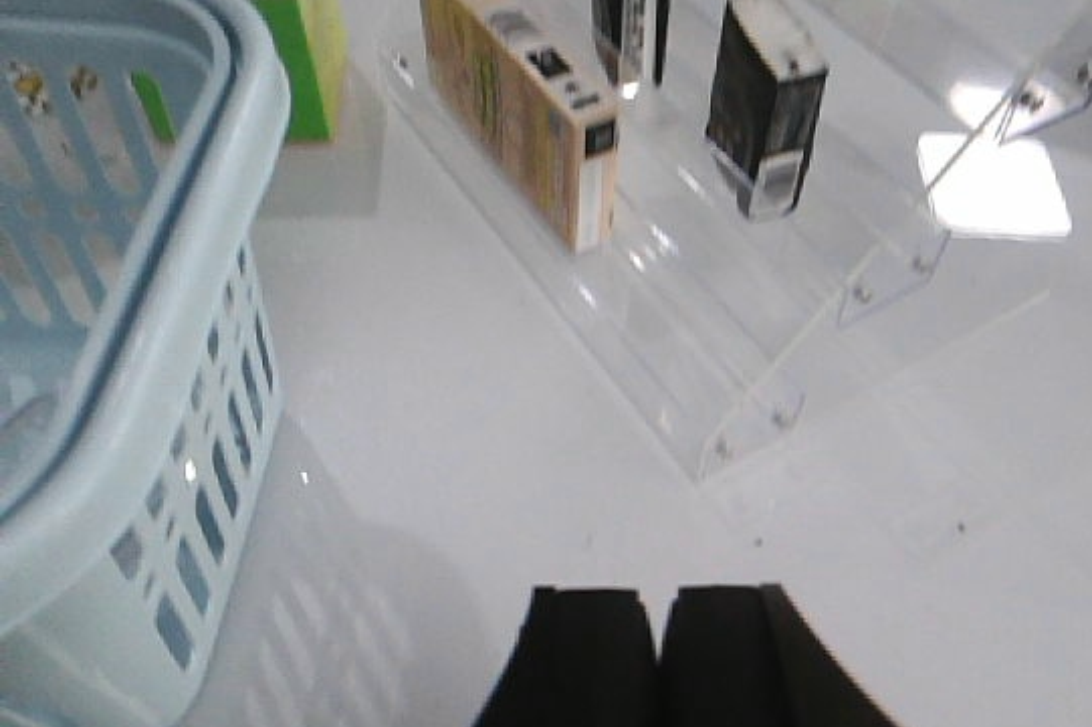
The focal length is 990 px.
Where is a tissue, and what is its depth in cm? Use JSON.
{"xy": [766, 130], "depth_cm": 37.7}
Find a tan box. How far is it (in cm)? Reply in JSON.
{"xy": [515, 95], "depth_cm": 46.5}
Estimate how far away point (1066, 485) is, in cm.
44.4
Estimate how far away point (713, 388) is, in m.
0.460
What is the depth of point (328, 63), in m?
0.522
